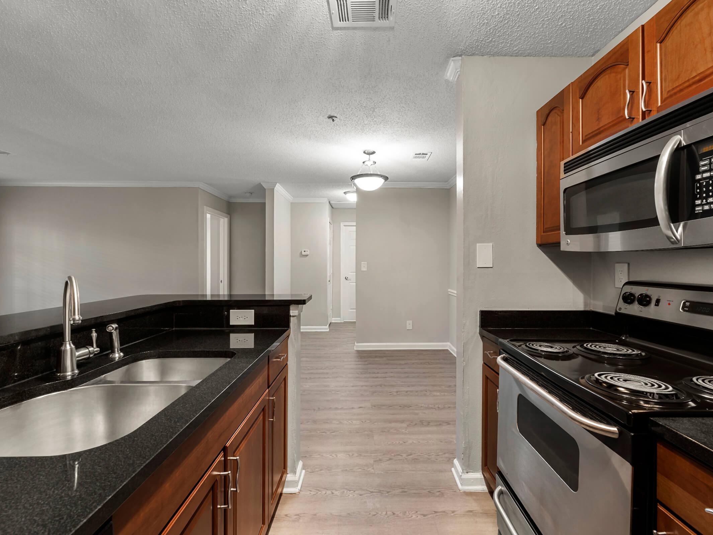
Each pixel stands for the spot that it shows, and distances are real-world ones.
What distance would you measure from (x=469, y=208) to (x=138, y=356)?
173cm

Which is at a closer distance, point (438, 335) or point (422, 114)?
point (422, 114)

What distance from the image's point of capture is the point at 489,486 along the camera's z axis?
196cm

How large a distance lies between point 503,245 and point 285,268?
4834 mm

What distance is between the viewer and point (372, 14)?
1.80 metres

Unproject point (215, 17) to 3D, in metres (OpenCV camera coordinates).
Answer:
(-0.68, -1.21, 1.86)

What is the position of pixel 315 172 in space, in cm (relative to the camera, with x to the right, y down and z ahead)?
(-53, -125, 501)

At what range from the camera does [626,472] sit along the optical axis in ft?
2.98

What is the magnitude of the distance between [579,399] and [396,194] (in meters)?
4.60

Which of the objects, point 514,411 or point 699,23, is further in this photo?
point 514,411

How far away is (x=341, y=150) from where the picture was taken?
4008 millimetres

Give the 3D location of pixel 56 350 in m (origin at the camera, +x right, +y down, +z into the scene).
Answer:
(-1.00, 0.28, 1.30)

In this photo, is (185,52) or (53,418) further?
(185,52)

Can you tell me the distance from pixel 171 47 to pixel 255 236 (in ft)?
16.6

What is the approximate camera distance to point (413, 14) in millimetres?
1801

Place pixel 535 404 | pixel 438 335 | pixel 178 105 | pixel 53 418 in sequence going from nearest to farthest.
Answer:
pixel 53 418 < pixel 535 404 < pixel 178 105 < pixel 438 335

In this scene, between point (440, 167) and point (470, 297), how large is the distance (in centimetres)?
287

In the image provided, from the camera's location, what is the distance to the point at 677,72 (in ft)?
4.08

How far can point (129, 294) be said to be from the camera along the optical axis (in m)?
5.81

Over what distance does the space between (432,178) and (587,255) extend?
3.30m

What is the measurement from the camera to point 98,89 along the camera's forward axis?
2690mm

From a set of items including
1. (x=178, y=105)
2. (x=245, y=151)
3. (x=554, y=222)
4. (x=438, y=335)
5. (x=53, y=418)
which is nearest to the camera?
(x=53, y=418)

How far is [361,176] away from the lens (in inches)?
152
